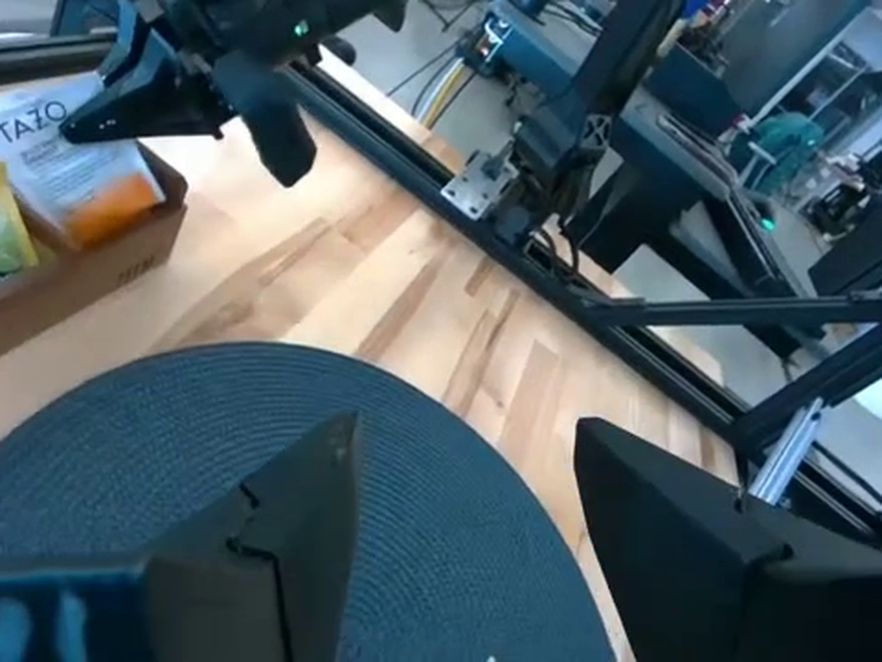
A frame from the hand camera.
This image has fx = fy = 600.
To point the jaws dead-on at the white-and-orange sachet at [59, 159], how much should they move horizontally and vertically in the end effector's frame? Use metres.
You'd move 0.205 metres left and 0.037 metres up.
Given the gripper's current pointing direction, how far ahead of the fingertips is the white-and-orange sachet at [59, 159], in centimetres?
Something like 23.1 centimetres.
